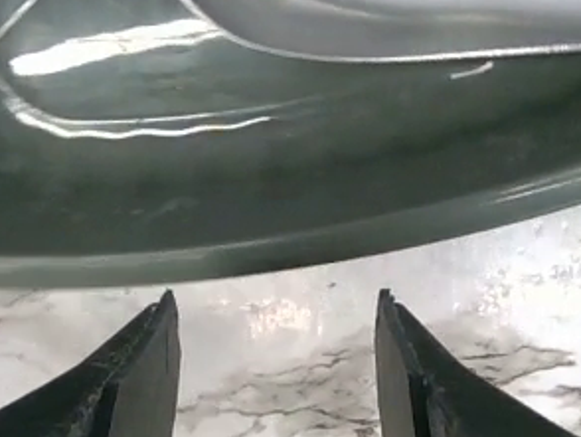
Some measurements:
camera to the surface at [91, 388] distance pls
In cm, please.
about 10.2cm
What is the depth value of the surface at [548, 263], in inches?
about 8.8in
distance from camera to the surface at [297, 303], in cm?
about 23.7cm
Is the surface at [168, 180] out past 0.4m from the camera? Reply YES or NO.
NO
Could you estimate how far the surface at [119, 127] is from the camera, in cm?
about 22.9cm
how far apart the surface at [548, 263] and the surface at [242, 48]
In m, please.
about 0.108m
